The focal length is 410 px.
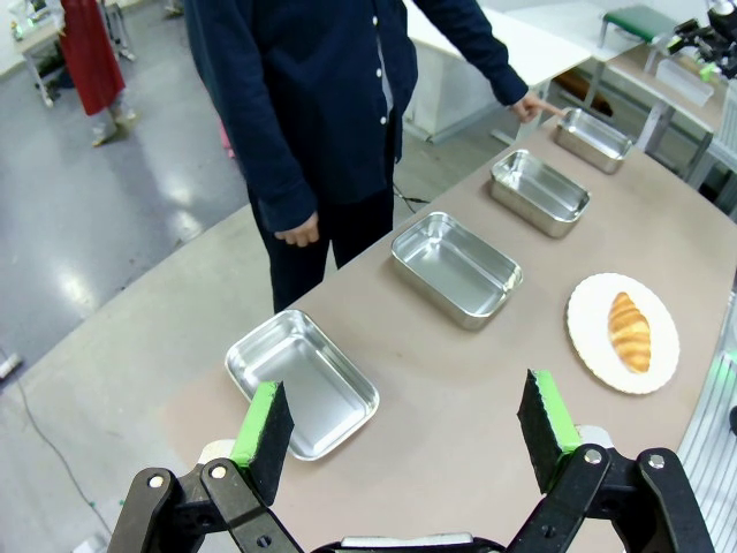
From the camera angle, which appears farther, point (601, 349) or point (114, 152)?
point (114, 152)

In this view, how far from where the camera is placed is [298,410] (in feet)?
1.772

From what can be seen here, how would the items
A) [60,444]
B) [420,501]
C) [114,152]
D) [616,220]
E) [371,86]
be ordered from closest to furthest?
[420,501] < [371,86] < [616,220] < [60,444] < [114,152]

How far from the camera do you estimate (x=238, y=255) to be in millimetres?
1835

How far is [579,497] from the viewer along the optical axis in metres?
0.079

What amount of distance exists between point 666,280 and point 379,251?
0.574 metres

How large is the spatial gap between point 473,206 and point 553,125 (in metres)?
0.437

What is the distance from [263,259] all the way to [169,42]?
11.632 feet

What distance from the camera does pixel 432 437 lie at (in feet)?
1.727

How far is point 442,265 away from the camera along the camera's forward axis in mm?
692

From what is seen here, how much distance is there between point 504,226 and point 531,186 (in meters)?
0.146

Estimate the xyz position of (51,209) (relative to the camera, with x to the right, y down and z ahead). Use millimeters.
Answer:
(-2059, -557, 2022)

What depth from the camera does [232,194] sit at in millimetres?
2057

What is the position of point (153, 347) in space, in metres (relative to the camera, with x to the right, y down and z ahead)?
(-0.927, 0.208, 1.552)

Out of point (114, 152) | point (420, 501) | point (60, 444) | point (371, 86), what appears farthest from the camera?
point (114, 152)

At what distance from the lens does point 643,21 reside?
136.1 centimetres

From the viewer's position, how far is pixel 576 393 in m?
0.560

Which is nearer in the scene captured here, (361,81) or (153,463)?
(361,81)

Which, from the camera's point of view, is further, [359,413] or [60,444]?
[60,444]

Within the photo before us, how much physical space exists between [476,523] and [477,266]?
0.404 metres

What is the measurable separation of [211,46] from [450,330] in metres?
0.526

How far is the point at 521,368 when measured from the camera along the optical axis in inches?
23.07

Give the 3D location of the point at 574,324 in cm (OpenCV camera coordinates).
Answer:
(31.8, 4.4, 61.9)
